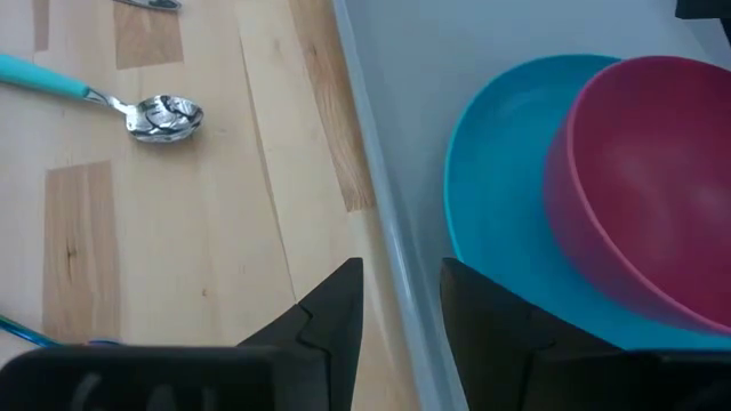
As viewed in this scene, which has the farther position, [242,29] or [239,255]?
[242,29]

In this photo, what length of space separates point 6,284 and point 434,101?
293mm

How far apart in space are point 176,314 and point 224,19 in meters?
0.225

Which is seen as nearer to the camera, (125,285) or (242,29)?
(125,285)

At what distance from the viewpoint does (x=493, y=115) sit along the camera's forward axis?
0.265m

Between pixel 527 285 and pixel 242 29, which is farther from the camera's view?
pixel 242 29

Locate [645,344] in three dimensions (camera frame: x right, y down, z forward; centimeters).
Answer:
(17.4, 8.4, 22.9)

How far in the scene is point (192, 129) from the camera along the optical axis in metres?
0.238

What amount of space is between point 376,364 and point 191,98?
0.713 ft

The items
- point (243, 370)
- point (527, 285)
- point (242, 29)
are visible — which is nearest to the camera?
point (243, 370)

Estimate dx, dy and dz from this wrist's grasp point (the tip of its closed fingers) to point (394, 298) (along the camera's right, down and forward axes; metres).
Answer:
(0.006, 0.036, 0.117)

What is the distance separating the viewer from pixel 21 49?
0.261m

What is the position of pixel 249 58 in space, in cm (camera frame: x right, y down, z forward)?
(-8.9, -11.4, 28.0)

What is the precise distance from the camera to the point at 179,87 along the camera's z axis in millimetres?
263

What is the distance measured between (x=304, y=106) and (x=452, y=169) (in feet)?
0.382

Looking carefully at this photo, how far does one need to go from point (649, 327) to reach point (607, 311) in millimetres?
28

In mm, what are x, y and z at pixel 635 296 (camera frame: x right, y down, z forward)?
(123, 40, 169)

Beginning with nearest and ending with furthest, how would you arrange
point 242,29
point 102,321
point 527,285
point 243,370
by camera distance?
1. point 243,370
2. point 102,321
3. point 527,285
4. point 242,29

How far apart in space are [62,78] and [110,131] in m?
0.047

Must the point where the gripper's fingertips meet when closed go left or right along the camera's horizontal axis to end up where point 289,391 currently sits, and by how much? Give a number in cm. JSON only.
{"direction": "left", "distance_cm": 1.9}

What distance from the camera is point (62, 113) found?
0.246 m

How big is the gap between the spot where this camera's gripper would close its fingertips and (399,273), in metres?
0.116

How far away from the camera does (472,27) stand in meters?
0.319

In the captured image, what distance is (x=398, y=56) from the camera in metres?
0.298

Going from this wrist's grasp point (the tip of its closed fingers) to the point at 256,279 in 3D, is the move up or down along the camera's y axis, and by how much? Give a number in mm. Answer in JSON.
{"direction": "down", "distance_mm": 23}

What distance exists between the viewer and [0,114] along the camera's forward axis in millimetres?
241

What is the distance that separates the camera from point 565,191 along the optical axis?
0.181m
